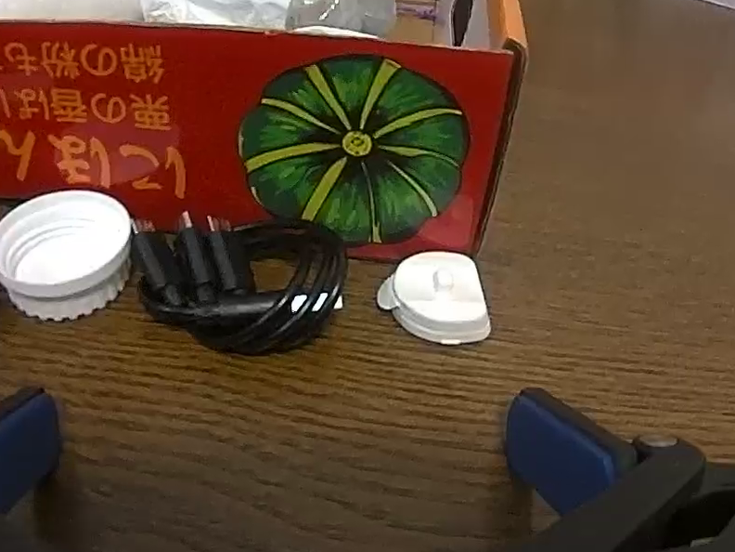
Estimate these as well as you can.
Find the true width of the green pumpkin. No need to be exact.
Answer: 0.06 meters
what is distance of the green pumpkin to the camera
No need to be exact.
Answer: 0.17 meters
